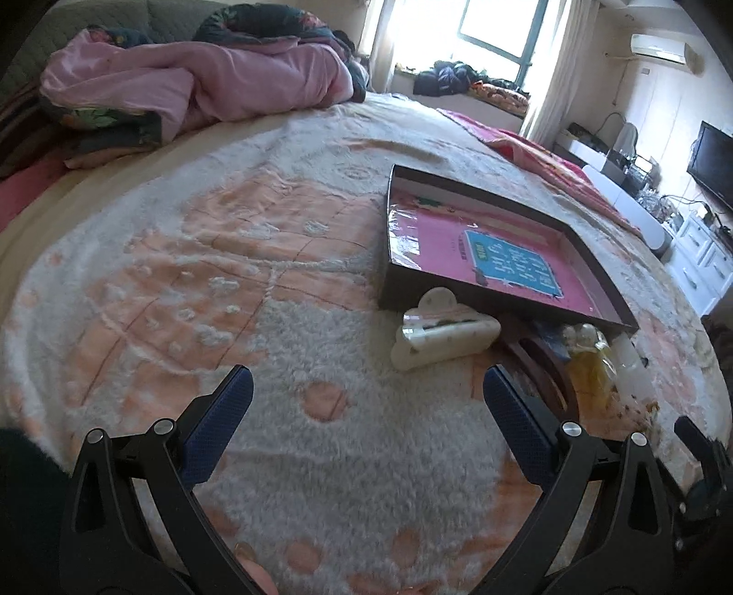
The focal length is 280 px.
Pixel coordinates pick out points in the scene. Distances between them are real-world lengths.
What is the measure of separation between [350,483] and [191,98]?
0.711 m

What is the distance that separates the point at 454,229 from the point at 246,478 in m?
0.312

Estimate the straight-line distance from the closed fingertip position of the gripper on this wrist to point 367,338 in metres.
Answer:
0.049

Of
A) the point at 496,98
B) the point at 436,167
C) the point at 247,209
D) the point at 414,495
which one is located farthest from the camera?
the point at 496,98

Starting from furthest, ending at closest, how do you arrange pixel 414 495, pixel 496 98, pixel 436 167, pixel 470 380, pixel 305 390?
pixel 496 98 → pixel 436 167 → pixel 470 380 → pixel 305 390 → pixel 414 495

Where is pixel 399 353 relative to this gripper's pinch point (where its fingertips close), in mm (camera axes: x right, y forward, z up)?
(20, 31, -1)

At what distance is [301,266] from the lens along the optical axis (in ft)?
0.713

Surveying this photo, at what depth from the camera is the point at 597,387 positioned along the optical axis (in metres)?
0.169

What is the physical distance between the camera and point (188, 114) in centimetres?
43.5

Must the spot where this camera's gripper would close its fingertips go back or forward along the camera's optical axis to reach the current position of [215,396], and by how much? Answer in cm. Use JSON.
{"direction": "back", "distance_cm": 5.0}

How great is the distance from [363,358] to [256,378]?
0.210 feet

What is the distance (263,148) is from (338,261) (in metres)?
0.317

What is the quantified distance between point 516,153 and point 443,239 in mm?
650

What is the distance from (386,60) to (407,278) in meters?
2.676

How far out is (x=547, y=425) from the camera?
66mm

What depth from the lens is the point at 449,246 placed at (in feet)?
0.941

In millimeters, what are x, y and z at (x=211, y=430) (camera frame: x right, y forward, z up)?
(-48, 70, -43)

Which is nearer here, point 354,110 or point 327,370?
point 327,370

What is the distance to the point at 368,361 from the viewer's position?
6.52 inches

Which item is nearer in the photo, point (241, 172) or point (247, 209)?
point (247, 209)

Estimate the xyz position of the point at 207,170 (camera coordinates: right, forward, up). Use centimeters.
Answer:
(-22.0, 32.2, 16.8)

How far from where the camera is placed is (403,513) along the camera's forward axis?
106mm

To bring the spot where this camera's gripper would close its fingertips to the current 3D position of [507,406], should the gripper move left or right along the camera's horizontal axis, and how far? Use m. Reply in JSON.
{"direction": "right", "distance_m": 0.051}

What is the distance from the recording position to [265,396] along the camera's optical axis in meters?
0.136

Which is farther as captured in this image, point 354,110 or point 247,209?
point 354,110

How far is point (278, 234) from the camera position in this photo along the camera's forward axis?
0.248 meters

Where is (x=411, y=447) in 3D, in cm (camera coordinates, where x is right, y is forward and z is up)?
(2.4, 13.0, -8.1)
